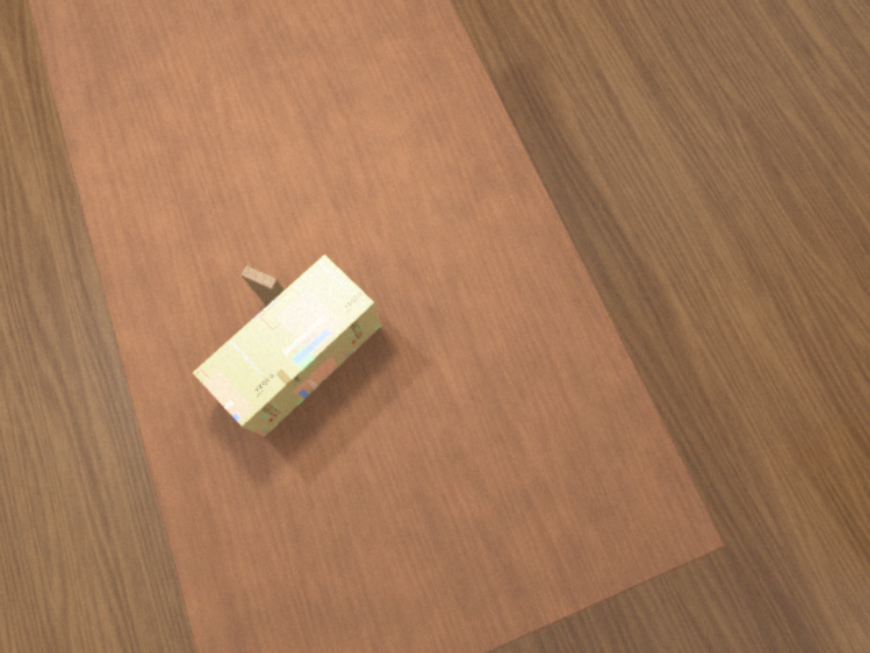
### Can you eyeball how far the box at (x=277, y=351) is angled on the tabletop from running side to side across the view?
approximately 46°

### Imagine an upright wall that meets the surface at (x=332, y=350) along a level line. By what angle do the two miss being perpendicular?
approximately 89°

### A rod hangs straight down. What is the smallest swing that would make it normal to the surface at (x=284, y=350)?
approximately 0°

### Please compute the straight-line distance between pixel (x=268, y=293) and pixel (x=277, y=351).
approximately 9 cm

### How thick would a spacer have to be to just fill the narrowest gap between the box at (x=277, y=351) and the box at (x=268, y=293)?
approximately 1 cm

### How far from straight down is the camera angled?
approximately 17°

